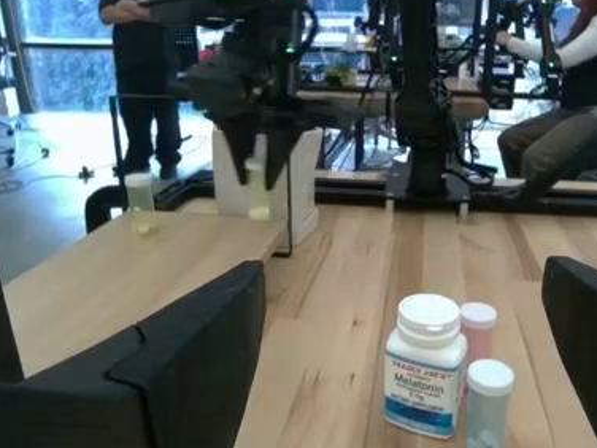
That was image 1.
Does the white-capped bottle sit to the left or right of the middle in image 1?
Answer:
right
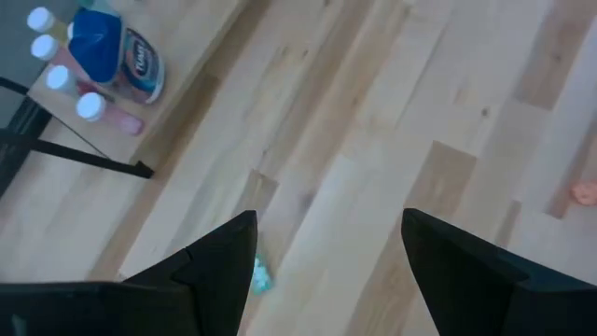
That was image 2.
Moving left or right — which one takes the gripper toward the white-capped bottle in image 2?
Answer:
left
